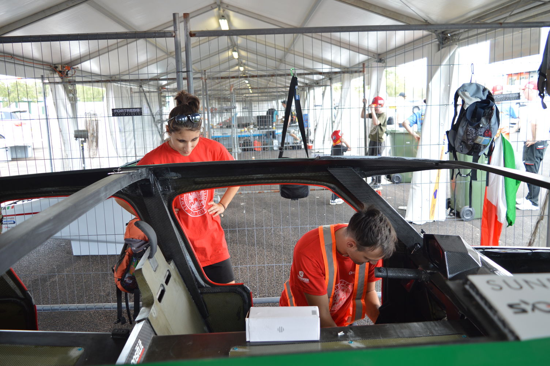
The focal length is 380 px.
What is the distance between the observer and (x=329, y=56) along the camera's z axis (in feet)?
28.0

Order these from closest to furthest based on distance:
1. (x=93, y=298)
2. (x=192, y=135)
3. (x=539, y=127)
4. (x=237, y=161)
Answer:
1. (x=237, y=161)
2. (x=192, y=135)
3. (x=93, y=298)
4. (x=539, y=127)

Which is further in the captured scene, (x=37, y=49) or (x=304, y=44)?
(x=304, y=44)

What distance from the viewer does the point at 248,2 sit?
25.3 ft

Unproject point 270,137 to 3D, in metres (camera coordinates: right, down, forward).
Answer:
(-0.11, -1.01, 8.52)

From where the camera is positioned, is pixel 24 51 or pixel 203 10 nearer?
pixel 24 51

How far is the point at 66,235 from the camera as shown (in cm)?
472

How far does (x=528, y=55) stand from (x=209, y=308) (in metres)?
5.00

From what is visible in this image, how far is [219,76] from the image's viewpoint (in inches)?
208

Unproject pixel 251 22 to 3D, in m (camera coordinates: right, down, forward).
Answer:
(-0.59, -4.04, 9.66)

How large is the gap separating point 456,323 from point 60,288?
4.36m

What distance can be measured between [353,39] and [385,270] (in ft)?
18.4

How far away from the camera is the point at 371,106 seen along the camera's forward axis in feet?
18.6

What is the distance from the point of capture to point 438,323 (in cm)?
129

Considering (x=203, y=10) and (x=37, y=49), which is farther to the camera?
(x=203, y=10)

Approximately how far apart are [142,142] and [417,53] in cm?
566

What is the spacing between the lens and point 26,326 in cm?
210

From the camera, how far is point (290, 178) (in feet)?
6.47

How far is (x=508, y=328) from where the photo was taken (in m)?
0.59

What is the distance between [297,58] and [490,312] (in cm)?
1092

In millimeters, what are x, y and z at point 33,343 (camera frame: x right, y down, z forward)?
(-870, 577, 1380)

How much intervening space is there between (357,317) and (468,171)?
3955 millimetres

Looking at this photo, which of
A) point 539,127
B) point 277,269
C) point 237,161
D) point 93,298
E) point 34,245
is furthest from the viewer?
point 539,127
